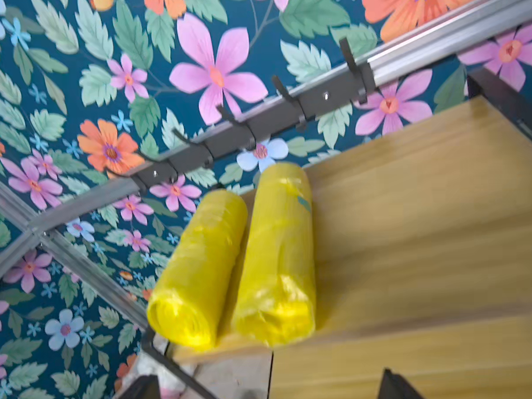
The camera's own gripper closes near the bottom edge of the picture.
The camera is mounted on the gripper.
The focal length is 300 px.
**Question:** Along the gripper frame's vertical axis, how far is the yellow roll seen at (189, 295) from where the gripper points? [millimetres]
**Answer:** It's 41 millimetres down.

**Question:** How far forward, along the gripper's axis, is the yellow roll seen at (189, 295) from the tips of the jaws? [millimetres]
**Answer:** 93 millimetres ahead.

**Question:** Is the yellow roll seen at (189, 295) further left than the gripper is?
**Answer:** yep

